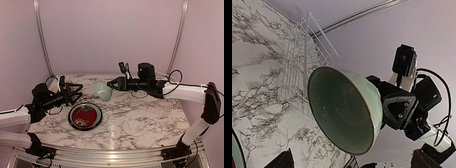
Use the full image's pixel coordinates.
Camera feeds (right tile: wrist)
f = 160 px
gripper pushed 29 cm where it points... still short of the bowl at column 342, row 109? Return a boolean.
false
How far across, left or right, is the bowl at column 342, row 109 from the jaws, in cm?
left: 1.2 cm
